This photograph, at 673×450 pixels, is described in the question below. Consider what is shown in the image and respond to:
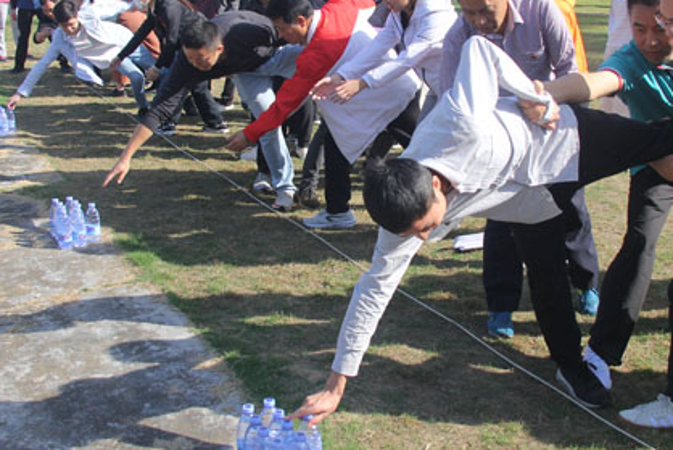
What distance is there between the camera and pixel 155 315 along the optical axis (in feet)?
16.1

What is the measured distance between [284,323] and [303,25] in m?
2.25

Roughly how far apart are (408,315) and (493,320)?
499 millimetres

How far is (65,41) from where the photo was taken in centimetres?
970

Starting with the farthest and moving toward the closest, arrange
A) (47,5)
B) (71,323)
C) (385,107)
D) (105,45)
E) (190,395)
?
(47,5)
(105,45)
(385,107)
(71,323)
(190,395)

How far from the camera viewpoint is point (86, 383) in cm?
419

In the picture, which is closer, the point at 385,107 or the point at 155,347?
the point at 155,347

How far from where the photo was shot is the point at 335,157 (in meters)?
6.20

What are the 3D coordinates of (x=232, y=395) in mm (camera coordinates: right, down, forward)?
(-466, 767, 4016)

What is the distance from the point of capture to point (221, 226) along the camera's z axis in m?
6.45

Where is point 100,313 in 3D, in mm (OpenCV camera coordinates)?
(-1308, 489, 4958)

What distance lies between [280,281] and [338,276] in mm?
356

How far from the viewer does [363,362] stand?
4.29 meters

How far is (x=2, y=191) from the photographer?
7.42m

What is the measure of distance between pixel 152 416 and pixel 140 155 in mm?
5047

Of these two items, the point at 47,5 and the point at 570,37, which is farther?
the point at 47,5

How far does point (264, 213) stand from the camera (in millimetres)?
6723

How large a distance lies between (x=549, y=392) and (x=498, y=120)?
140 centimetres

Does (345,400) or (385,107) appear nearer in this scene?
(345,400)

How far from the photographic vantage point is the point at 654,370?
4143 millimetres

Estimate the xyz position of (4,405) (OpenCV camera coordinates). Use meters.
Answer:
(-1.48, 0.80, 4.02)

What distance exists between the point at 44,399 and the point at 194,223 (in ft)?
8.58

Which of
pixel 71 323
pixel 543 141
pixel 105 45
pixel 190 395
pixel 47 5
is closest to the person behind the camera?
pixel 543 141
